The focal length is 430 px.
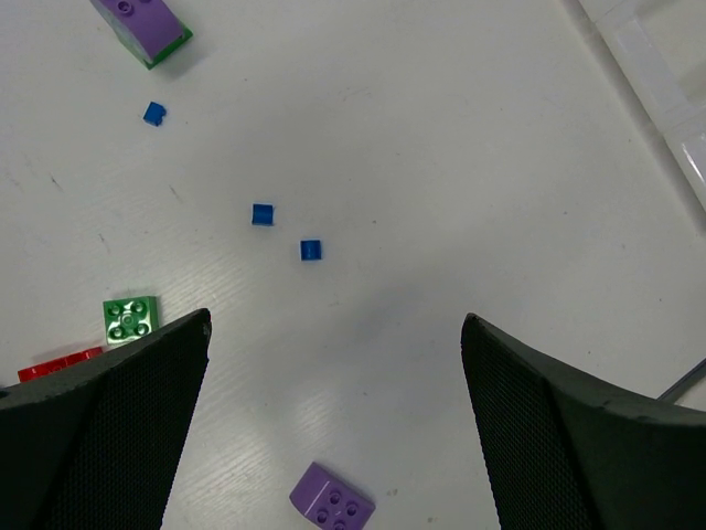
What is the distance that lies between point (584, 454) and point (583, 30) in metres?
0.48

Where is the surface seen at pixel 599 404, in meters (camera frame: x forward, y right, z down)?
(0.072, 0.042, 0.023)

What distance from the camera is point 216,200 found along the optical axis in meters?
0.34

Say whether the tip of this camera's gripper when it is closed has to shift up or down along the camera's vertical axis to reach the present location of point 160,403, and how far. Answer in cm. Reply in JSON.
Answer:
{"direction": "down", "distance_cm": 1.7}

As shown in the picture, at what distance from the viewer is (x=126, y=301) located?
310mm

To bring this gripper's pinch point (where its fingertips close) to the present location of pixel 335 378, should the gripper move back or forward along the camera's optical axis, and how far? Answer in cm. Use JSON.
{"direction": "forward", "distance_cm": 20.1}

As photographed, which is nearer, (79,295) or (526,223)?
(79,295)

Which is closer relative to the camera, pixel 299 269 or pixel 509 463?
pixel 509 463

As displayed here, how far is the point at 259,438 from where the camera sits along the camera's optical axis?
0.34 meters

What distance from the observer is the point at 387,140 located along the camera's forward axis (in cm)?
37.6

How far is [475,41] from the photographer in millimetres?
400

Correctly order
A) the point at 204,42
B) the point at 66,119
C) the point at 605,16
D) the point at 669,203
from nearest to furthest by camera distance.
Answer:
the point at 66,119 → the point at 204,42 → the point at 605,16 → the point at 669,203

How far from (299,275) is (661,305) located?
34.8 cm

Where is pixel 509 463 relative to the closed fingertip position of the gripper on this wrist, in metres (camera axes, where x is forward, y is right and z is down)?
(-0.047, 0.044, 0.029)

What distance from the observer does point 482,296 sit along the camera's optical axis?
37.9 centimetres

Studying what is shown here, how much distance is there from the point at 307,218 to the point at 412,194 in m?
0.09

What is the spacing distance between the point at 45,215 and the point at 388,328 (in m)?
0.28

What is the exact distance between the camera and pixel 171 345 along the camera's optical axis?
4.62 inches

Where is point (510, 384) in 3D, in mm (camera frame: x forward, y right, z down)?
(102, 38, 28)

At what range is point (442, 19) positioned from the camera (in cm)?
39.5

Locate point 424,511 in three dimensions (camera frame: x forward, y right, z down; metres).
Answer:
(0.354, 0.060, 0.202)

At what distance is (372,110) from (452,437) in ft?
0.95

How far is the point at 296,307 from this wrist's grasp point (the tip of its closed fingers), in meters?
0.20

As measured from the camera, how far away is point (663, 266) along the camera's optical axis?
41.6cm

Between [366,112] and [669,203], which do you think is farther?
[669,203]

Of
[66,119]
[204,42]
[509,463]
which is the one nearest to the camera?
[509,463]

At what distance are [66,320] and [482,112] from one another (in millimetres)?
387
